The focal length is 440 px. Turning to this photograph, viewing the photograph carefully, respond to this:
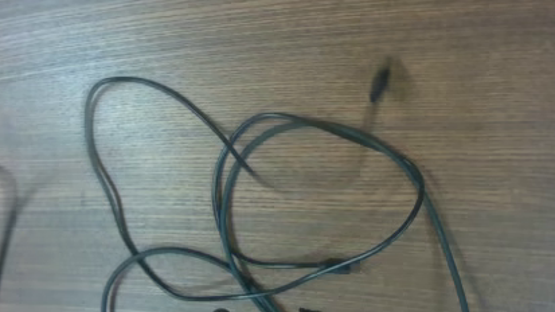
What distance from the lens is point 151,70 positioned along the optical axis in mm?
313

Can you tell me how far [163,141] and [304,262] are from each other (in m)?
0.132

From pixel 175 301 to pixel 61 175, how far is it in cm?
13.2

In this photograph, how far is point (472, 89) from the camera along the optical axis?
26.9 centimetres

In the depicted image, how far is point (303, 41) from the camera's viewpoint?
11.36 inches

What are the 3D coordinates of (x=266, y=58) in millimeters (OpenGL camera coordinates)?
(-7, 65, -294)

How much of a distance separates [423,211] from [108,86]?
0.239 metres

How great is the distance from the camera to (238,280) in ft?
1.013

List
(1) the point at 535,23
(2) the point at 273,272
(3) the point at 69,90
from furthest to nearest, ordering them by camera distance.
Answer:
(3) the point at 69,90, (2) the point at 273,272, (1) the point at 535,23

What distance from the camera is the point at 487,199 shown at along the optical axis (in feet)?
0.888

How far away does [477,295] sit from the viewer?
0.275 metres

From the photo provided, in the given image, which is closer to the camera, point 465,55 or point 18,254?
point 465,55

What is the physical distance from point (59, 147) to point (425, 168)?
0.879ft

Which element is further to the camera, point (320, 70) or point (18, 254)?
point (18, 254)

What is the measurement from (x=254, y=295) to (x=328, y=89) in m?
0.151

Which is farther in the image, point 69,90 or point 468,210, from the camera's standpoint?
point 69,90

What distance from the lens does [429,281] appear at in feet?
0.922

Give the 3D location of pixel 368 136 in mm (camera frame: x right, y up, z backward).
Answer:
(59, 12, -283)

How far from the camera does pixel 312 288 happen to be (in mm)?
298

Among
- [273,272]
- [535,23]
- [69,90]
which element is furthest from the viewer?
[69,90]

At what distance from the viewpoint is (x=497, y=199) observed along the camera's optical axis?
26.9 cm

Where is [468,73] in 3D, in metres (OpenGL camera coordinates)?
(0.116, 0.050, -0.269)

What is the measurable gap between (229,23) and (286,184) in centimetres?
11.6
